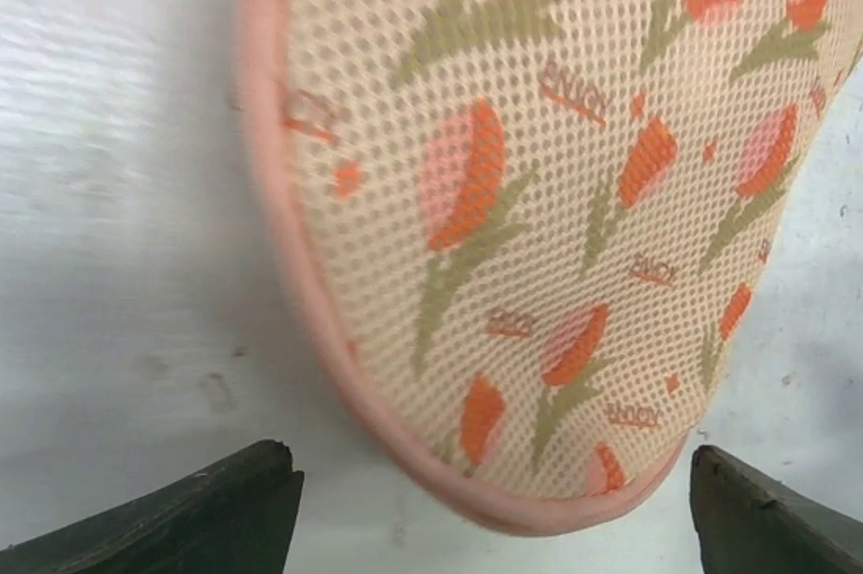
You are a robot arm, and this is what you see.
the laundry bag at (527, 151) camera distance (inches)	5.5
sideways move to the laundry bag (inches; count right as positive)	0.3
